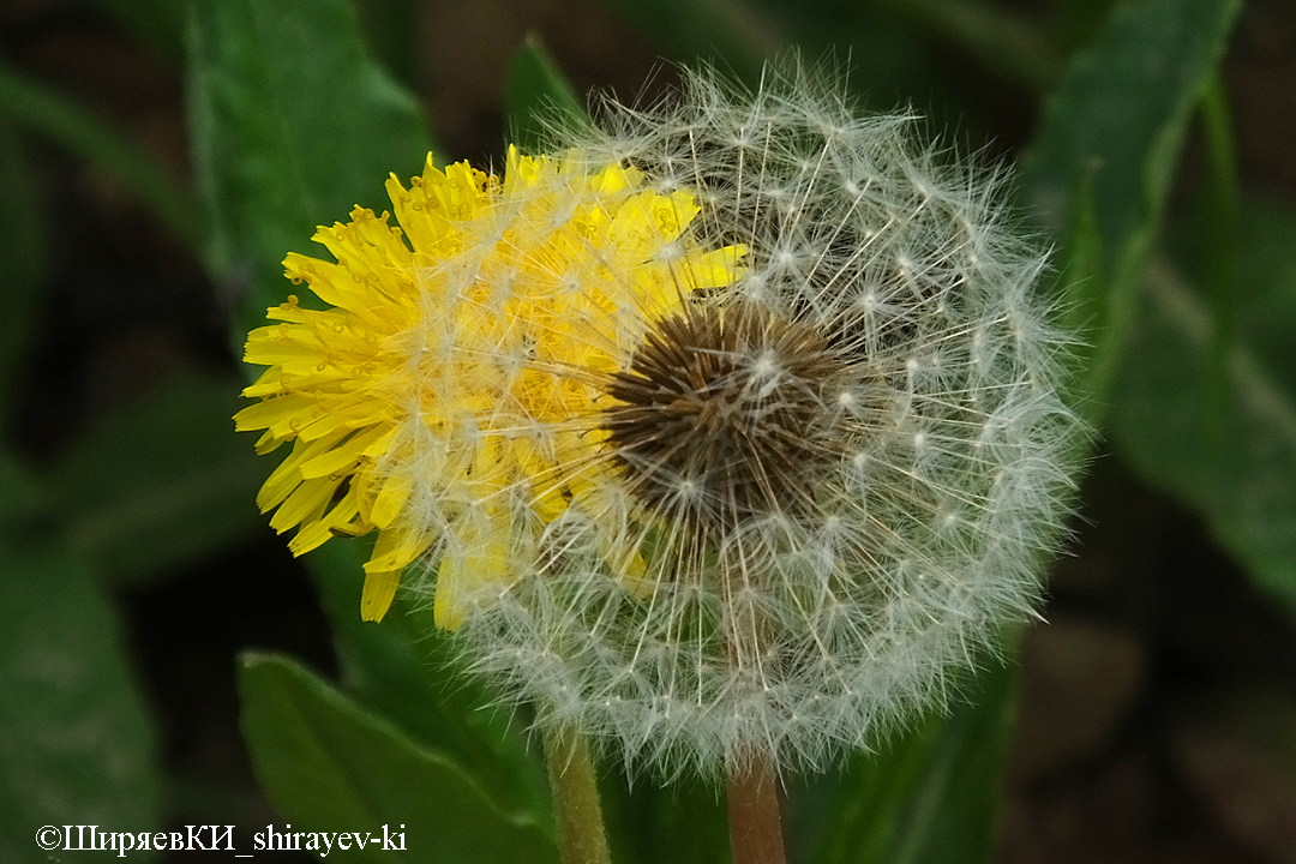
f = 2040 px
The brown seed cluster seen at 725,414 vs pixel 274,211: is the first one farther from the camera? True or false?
False.
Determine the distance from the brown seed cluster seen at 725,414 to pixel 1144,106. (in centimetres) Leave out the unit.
7.6
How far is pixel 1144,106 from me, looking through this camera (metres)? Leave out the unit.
0.199
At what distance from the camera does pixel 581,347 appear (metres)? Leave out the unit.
0.148
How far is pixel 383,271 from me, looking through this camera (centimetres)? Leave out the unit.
14.9
